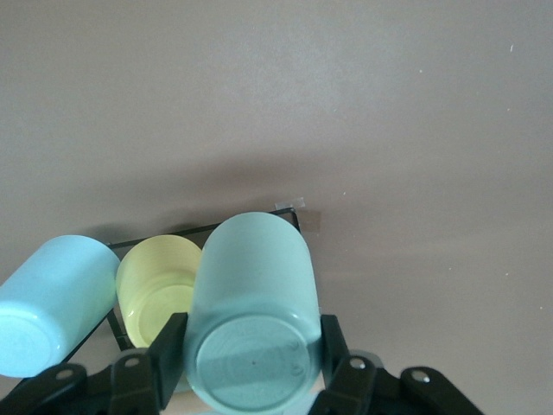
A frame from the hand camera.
Tell me how far it is between pixel (26, 139) and the mint cup @ (251, 324). (in mm) Reply in plain English.
Answer:
It comes to 329 mm.
Give me the range from the camera to pixel (26, 139). (in mm) Reply in plain English.
Answer:
325 mm from the camera.
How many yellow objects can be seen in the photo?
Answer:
There is one yellow object.
From the camera's point of view, which is nearer: pixel (198, 399) or pixel (257, 67)? Reply in plain English.
Answer:
Pixel (198, 399).
please estimate depth for the mint cup @ (251, 324)
(in mm) Reply in plain English.
Answer:
The mint cup @ (251, 324) sits about 125 mm away.
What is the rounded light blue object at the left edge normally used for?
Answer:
It is a cup, normally used for holding drinks.
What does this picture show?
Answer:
Two bluish cups and a pale yellow cup lie by a thin black frame on a plain greyish surface, with black gripper parts at the bottom.
